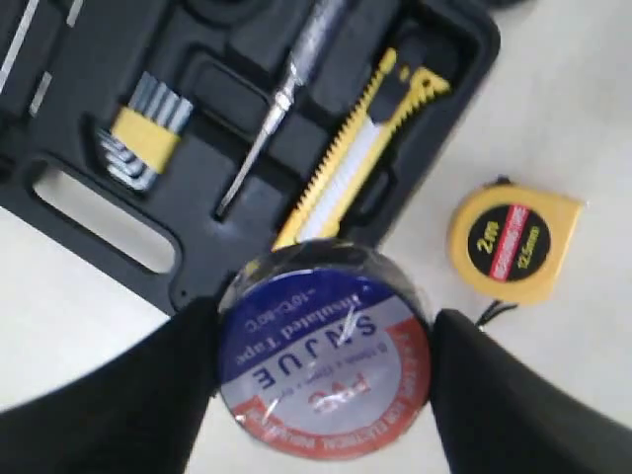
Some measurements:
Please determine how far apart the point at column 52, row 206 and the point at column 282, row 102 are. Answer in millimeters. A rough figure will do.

148

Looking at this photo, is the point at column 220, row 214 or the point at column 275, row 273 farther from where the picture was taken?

point at column 220, row 214

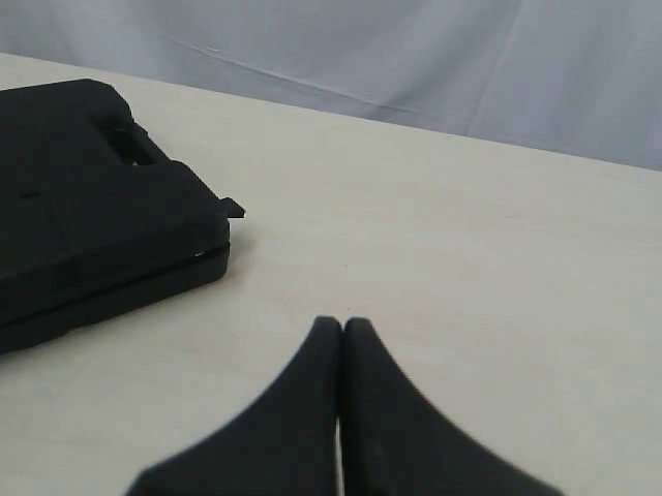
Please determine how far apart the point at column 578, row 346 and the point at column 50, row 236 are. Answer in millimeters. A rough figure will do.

364

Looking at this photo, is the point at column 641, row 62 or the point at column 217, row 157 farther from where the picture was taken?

point at column 641, row 62

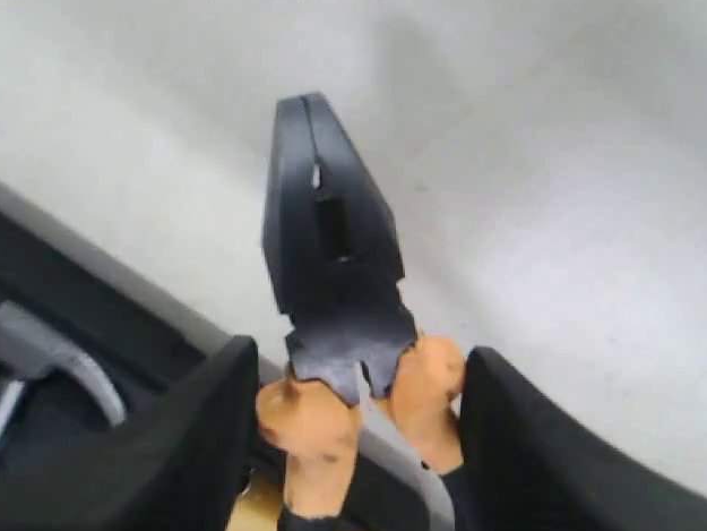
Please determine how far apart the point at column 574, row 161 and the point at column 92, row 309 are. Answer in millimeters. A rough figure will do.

146

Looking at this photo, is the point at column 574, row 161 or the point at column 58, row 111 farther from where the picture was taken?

point at column 58, row 111

